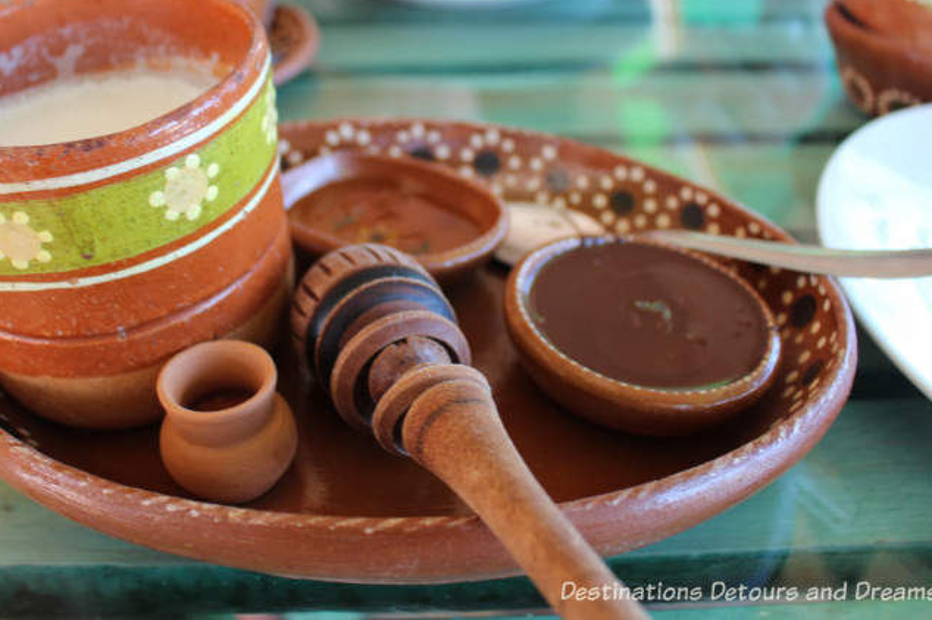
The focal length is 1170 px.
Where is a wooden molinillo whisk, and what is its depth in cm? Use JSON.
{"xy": [438, 410], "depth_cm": 30.3}
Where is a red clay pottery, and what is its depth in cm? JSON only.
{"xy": [393, 492], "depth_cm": 33.8}
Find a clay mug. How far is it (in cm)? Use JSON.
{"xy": [225, 422], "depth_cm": 31.9}
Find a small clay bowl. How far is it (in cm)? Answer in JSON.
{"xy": [638, 334], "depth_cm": 35.6}
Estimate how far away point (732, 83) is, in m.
0.58
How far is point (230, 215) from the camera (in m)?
0.34
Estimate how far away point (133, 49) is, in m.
0.39
